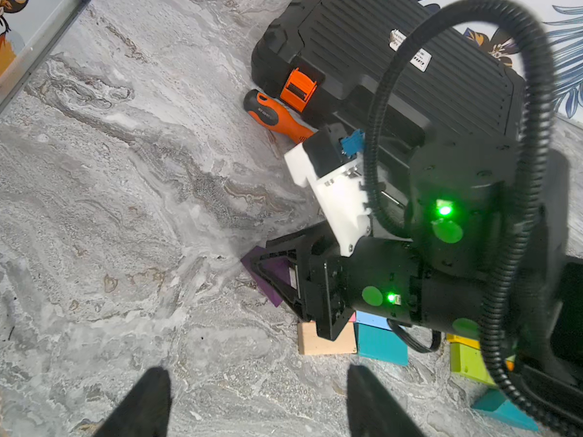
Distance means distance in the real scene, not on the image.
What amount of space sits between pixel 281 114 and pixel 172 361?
28.7cm

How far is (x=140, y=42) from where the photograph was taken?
0.41m

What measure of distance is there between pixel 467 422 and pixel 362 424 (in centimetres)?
37.7

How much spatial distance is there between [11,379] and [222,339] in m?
0.18

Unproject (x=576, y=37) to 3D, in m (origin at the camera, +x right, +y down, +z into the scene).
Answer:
(0.491, -0.294, 0.601)

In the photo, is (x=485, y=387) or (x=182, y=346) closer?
(x=182, y=346)

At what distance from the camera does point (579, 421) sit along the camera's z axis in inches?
7.01

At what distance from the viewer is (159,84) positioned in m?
0.40

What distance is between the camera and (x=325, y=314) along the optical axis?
25.7 centimetres

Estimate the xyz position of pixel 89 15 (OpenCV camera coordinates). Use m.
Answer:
(-0.268, -0.252, 0.393)

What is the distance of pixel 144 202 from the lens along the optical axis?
33.8 cm

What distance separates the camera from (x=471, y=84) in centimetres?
48.5

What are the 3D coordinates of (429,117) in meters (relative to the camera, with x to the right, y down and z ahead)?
(0.172, -0.121, 0.426)

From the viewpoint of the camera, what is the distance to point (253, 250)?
364mm

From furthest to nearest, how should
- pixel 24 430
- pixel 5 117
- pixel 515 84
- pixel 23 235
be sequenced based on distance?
1. pixel 515 84
2. pixel 5 117
3. pixel 23 235
4. pixel 24 430

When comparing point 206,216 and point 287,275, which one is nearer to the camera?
point 287,275

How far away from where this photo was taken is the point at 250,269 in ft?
1.17

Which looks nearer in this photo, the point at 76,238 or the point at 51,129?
the point at 76,238

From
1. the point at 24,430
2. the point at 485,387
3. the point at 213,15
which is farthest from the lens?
the point at 213,15

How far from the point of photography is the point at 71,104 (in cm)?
34.5

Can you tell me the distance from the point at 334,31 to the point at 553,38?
1.472 ft

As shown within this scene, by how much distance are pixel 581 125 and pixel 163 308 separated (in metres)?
0.85

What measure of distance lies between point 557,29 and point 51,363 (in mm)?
852
